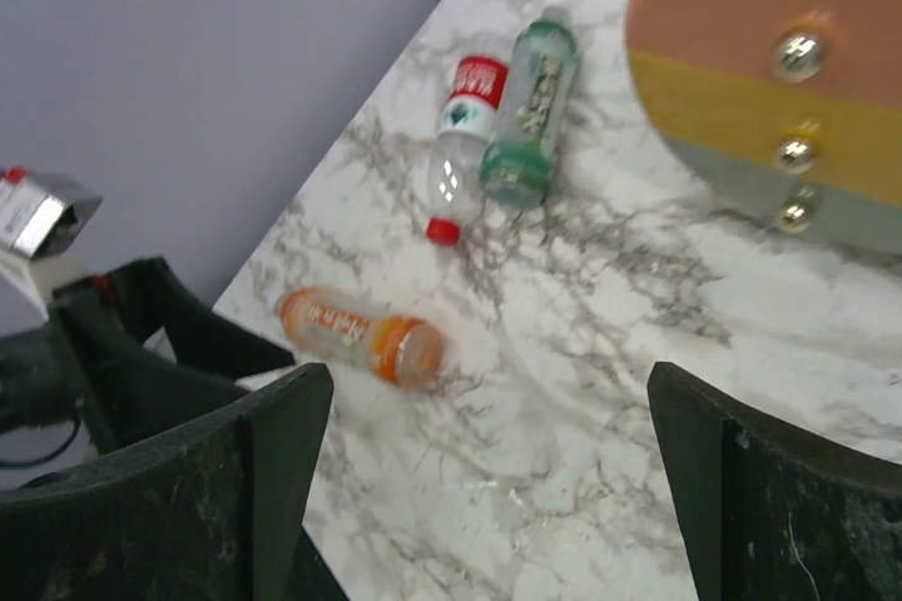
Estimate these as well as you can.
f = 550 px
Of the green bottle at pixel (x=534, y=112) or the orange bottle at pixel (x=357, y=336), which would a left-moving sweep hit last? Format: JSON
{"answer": "the orange bottle"}
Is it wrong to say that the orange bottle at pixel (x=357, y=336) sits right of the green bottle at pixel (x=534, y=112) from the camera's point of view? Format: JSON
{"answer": "yes"}
